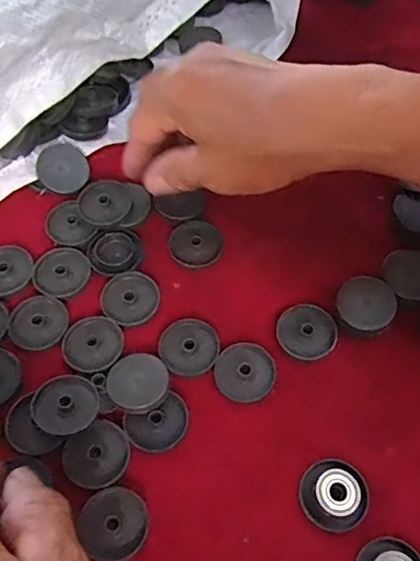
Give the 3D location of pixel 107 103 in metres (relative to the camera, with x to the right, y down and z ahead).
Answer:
(-0.069, -0.119, 0.370)

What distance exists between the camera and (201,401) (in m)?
0.287

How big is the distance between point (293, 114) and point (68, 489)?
0.207m

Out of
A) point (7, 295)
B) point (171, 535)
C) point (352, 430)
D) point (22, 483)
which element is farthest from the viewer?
point (7, 295)

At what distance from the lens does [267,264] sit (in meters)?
0.329

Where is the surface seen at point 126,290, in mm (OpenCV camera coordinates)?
(-49, 6, 318)

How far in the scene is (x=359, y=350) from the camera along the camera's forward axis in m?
0.295

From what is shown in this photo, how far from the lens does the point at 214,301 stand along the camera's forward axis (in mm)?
315

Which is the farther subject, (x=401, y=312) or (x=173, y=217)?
(x=173, y=217)

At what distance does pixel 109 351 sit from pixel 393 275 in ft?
0.555

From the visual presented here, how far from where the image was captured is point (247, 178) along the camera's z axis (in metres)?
0.259

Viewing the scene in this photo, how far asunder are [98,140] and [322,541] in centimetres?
28.2

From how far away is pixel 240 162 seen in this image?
25.3 centimetres

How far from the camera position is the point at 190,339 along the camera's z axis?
0.982ft

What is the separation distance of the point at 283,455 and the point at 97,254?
0.161m

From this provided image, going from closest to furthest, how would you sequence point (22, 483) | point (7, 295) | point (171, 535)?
point (22, 483), point (171, 535), point (7, 295)

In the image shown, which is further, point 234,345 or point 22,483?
point 234,345

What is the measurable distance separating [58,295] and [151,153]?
0.099 m

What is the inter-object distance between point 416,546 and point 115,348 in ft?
0.604

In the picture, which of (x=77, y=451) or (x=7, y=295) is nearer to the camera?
(x=77, y=451)

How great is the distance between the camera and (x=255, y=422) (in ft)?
0.925

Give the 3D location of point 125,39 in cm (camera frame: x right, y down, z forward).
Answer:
(-5.4, -15.2, 34.8)

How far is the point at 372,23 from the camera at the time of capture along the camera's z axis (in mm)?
427
